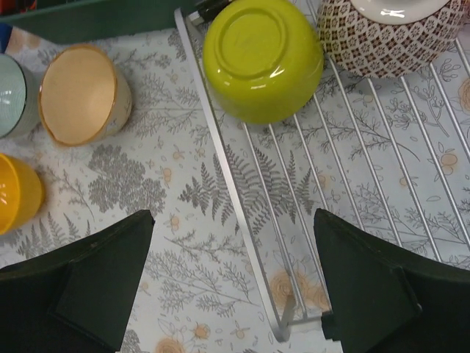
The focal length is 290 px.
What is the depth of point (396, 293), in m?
0.074
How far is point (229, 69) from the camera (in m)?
0.230
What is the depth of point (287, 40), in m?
0.221
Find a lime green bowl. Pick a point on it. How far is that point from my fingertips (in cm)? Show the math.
Where the fingertips would meet: pixel (232, 217), depth ≈ 14.9 cm
Lime green bowl: pixel (263, 53), depth ≈ 22.5 cm
Ahead = object depth - fingertip depth = 22.5 - 14.9 = 7.6 cm
Right of the fingertips ≈ 2.3 cm
Down from the fingertips ≈ -11.8 cm
Straight-line distance = √(ahead² + right² + down²) = √(7.6² + 2.3² + (-11.8)²) = 14.2 cm
